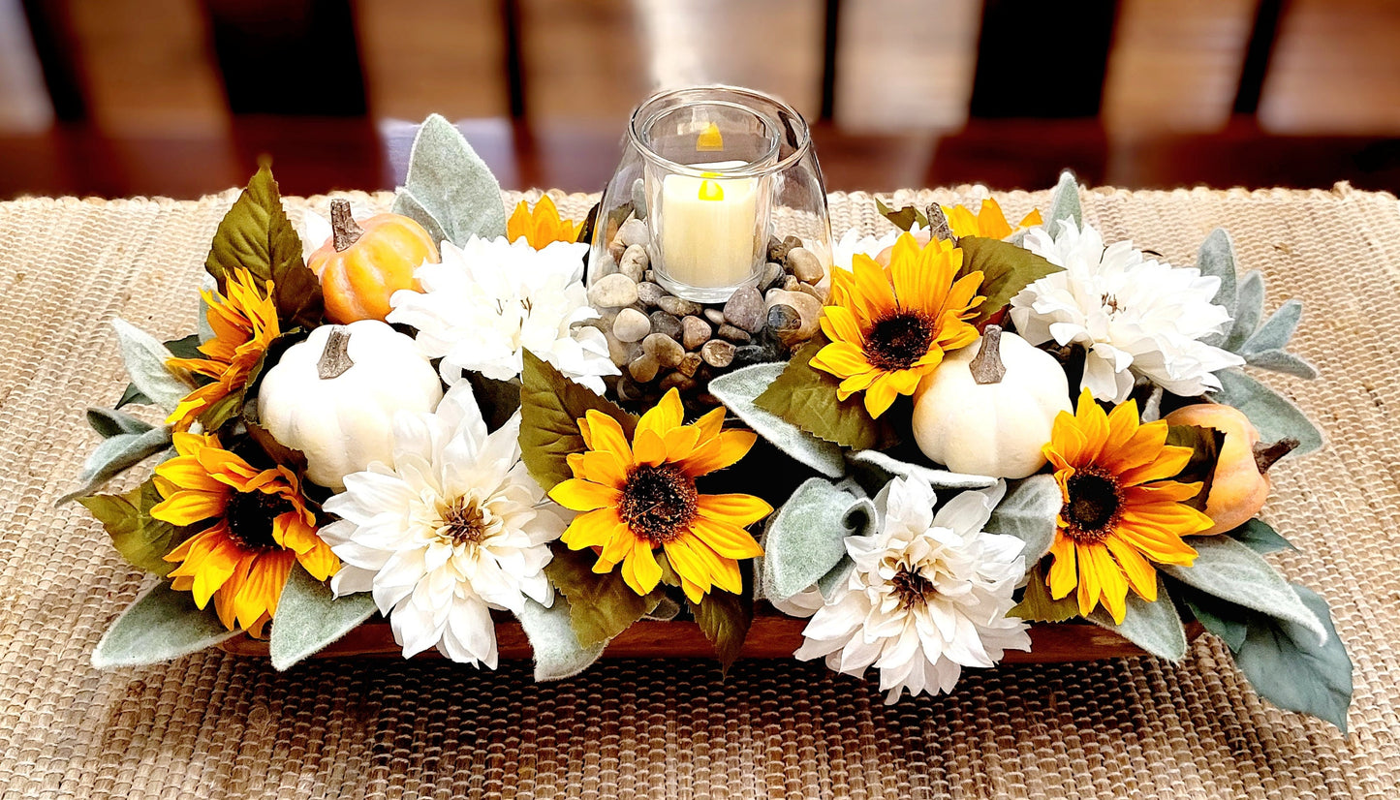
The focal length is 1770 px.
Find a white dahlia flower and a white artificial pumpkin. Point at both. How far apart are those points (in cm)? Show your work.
White dahlia flower: pixel (444, 532), depth ≈ 89.5 cm
White artificial pumpkin: pixel (346, 396), depth ≈ 90.0 cm
Gap across the image ≈ 8.5 cm
Depth gap = 90.0 - 89.5 = 0.5 cm
Distance = √(gap across the image² + depth gap²) = √(8.5² + 0.5²) = 8.5 cm
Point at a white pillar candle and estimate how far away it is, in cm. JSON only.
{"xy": [708, 229], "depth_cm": 92.8}
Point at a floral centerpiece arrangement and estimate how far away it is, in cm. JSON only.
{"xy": [721, 470], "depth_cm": 93.5}
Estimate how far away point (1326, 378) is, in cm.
120.2
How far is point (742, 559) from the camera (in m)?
0.91
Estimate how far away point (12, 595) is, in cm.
102.4
